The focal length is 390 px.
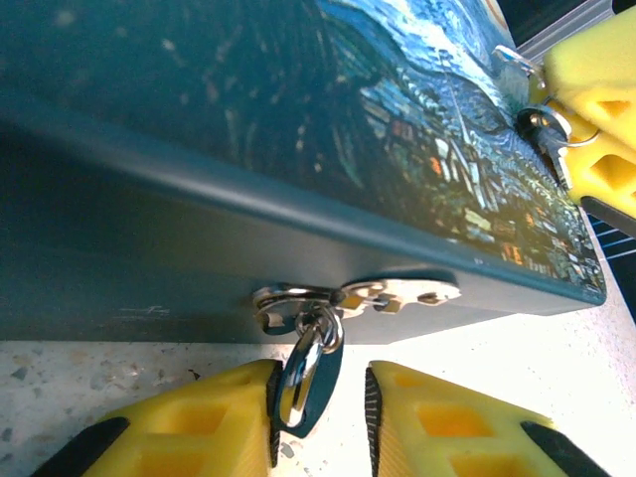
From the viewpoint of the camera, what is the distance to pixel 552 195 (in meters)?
0.097

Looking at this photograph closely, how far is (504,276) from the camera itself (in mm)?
61

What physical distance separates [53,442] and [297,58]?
82 millimetres

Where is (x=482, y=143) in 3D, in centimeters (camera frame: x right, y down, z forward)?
(3.2, -1.8, 7.4)

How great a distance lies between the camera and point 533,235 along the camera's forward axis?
7.5 cm

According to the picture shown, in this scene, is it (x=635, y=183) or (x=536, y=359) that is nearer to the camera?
(x=635, y=183)

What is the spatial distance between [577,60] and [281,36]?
0.274ft

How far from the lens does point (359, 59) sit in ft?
0.176

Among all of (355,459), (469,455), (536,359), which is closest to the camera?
(469,455)

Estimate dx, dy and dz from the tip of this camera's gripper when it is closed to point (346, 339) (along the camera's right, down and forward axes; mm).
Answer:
(8, -2, 30)

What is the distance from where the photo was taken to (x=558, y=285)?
7.6 cm

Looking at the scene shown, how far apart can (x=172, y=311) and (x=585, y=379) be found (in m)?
0.336

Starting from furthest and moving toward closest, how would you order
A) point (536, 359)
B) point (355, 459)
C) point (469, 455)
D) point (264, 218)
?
point (536, 359), point (355, 459), point (469, 455), point (264, 218)

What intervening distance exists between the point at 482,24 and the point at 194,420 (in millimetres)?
126

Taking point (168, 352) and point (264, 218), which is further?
point (168, 352)

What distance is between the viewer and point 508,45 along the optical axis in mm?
127

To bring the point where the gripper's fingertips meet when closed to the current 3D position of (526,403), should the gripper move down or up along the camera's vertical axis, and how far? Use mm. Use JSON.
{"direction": "down", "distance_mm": 57}

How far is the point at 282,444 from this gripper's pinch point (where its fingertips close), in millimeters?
28

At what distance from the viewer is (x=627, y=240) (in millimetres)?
559

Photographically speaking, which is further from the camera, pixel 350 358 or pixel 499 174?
pixel 350 358

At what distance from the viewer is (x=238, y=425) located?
62mm

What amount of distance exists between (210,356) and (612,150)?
0.115 m

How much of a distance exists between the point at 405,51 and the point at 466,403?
0.062 meters

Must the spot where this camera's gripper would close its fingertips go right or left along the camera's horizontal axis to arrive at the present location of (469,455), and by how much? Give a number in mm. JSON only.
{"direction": "right", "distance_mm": 21}

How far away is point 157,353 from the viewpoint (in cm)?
9.2

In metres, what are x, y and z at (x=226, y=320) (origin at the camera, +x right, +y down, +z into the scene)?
(-0.018, 0.016, 0.076)

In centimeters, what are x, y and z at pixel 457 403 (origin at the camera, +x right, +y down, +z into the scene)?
(2.5, 3.0, 6.9)
